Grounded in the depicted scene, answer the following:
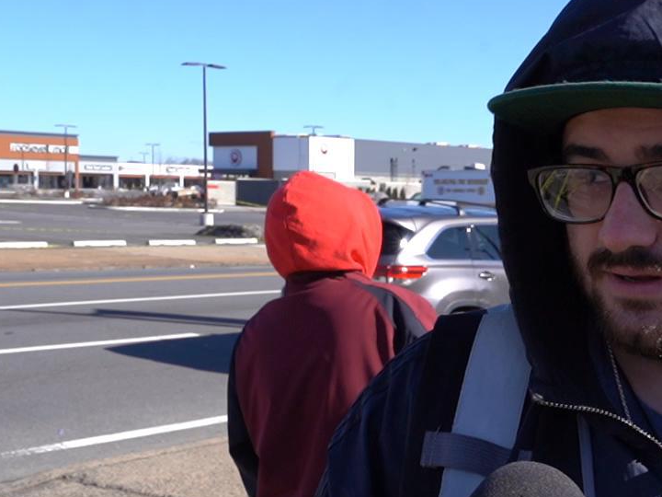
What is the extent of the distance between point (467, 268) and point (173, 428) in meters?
4.49

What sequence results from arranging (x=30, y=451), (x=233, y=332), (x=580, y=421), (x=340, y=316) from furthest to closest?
(x=233, y=332)
(x=30, y=451)
(x=340, y=316)
(x=580, y=421)

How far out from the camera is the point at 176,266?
27.3m

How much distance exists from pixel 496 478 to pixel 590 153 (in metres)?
0.53

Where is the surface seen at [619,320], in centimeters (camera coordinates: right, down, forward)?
(38, 10, 156)

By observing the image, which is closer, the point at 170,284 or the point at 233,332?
the point at 233,332

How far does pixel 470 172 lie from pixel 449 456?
4283cm

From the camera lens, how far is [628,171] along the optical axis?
1.54 meters

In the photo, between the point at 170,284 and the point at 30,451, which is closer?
the point at 30,451

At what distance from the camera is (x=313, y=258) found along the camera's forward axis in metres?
3.79

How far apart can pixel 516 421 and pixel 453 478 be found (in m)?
0.12

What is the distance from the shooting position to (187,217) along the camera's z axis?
6204cm

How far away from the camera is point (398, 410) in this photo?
1.55m

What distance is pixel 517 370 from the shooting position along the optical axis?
1.56 metres

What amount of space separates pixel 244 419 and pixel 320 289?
0.47 metres

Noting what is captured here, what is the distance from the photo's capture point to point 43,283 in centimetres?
2169

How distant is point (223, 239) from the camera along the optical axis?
132 ft

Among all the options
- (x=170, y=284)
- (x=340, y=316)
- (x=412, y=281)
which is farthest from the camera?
(x=170, y=284)

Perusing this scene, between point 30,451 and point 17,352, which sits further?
point 17,352

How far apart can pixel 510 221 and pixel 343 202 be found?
206cm

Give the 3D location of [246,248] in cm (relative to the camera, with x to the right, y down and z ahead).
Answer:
(-247, 3, 3543)

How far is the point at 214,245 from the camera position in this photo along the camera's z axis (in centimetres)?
3666

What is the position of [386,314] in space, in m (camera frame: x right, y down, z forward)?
(0.18, 0.21, 3.74)
